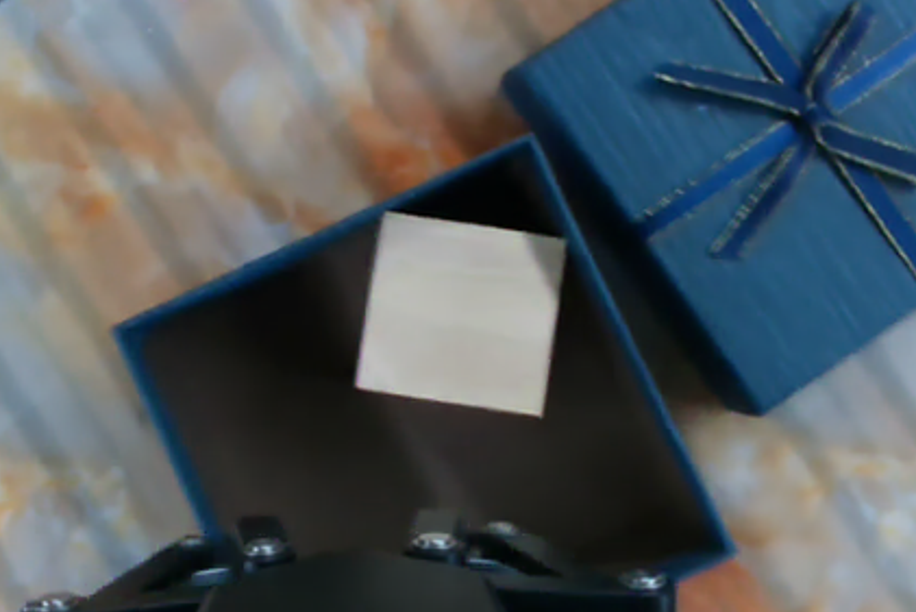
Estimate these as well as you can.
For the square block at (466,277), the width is 6 cm.
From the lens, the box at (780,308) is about 34 cm away.
